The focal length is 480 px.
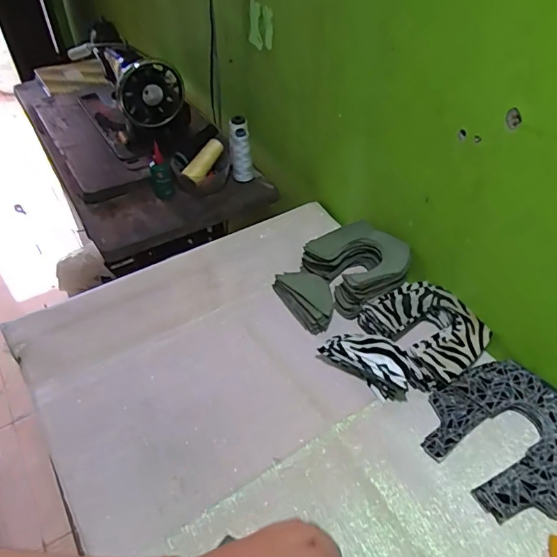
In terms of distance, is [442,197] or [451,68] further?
[442,197]

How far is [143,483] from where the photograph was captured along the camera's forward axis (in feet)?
1.972

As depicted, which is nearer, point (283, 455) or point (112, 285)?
point (283, 455)

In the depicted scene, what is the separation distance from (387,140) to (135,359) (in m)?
0.525

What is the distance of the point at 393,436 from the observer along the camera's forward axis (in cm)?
64.2

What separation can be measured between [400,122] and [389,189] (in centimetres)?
11.6

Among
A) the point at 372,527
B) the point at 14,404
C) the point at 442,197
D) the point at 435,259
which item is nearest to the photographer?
the point at 372,527

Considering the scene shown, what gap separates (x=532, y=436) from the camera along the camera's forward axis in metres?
0.636

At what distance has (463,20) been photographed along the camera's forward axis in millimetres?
577

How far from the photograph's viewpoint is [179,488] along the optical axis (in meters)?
0.601

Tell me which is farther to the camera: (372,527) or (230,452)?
(230,452)

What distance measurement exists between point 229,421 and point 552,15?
598 mm

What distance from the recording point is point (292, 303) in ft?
2.589

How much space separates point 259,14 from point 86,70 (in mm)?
680

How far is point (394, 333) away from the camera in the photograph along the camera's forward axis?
746 millimetres

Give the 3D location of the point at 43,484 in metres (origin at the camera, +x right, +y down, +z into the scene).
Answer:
(-0.711, 0.624, 1.466)

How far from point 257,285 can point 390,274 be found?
22.4 cm

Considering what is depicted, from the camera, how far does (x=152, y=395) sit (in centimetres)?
69.2

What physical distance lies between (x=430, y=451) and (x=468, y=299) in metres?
0.252

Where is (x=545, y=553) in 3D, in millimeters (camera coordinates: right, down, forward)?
(299, 307, 542)

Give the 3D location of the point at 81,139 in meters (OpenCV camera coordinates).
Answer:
(-0.475, -0.334, 1.167)

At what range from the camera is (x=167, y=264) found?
0.880 metres

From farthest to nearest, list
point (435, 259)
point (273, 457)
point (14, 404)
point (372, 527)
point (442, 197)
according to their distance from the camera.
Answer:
point (14, 404)
point (435, 259)
point (442, 197)
point (273, 457)
point (372, 527)
